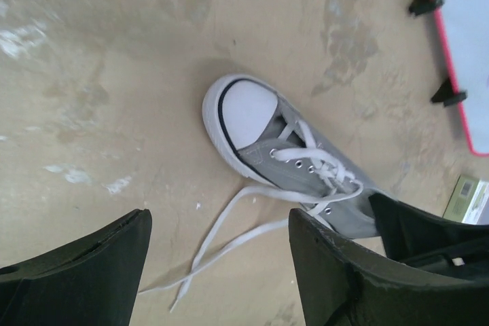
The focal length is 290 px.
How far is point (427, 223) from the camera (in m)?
0.282
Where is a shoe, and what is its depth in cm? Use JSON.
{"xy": [274, 149], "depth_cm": 27.8}
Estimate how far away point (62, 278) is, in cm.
7.1
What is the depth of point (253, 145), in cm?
27.5
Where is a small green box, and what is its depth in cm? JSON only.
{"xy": [472, 190], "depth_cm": 53.9}
